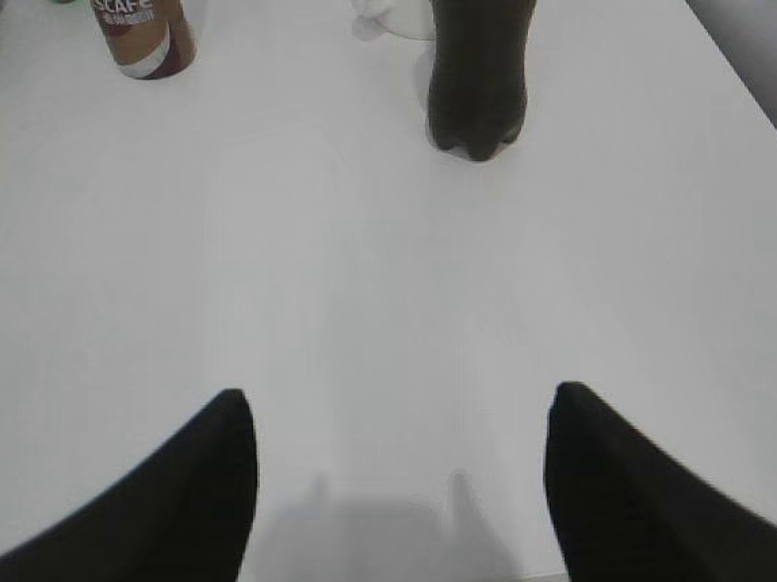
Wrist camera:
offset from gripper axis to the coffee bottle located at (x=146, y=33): left by 15 cm / up by 5 cm
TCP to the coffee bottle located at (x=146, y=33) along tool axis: 35 cm
